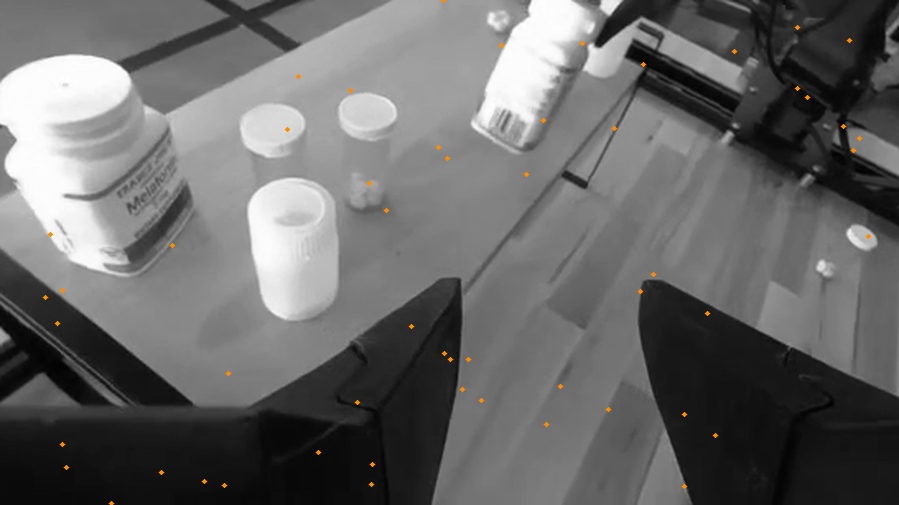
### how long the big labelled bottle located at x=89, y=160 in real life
89 millimetres

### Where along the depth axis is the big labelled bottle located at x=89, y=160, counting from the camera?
189 millimetres

